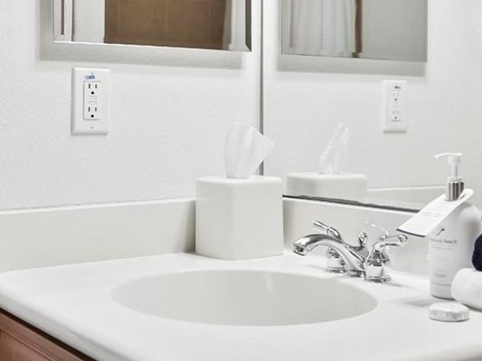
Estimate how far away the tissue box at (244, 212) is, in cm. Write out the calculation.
Endpoints: (194, 217), (283, 217)
Physical size ≈ 16.4 cm
Size in the image = 283 − 194 = 89 px
Focal length ≈ 810 px
Distance = focal length × physical size / size in the image = 810 × 16.4 / 89 = 149.3 cm
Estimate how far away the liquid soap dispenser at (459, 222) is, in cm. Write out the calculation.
Endpoints: (460, 155), (446, 300)
Physical size ≈ 20.6 cm
Size in the image = √((460 − 446)² + (300 − 155)²) = 146 px
Distance = focal length × physical size / size in the image = 810 × 20.6 / 146 = 114.3 cm
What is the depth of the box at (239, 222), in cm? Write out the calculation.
Endpoints: (194, 217), (283, 217)
Physical size ≈ 16.5 cm
Size in the image = 283 − 194 = 89 px
Distance = focal length × physical size / size in the image = 810 × 16.5 / 89 = 150.2 cm
